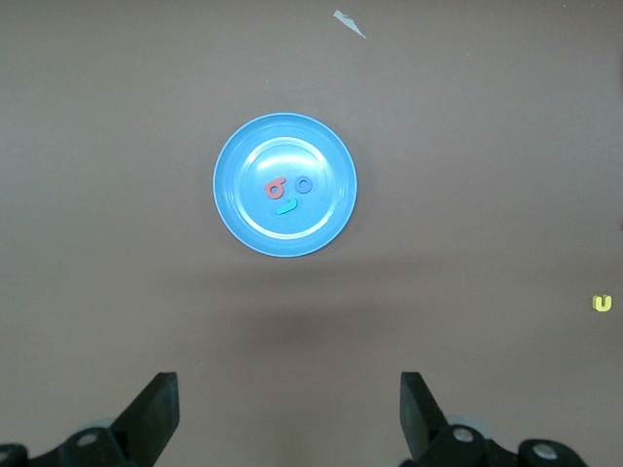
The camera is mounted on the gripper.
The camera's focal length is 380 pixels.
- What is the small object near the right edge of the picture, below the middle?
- A yellow letter U
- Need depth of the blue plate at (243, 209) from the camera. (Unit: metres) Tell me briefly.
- Around 0.537 m.
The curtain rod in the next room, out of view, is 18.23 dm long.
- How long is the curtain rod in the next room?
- 18.23 dm
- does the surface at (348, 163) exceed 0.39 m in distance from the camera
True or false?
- True
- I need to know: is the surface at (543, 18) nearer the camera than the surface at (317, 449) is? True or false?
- True
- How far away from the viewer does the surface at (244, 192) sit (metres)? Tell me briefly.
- Around 0.534 m.
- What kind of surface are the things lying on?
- A plain greyish-brown flat surface
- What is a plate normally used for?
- It is normally used for holding or serving food.
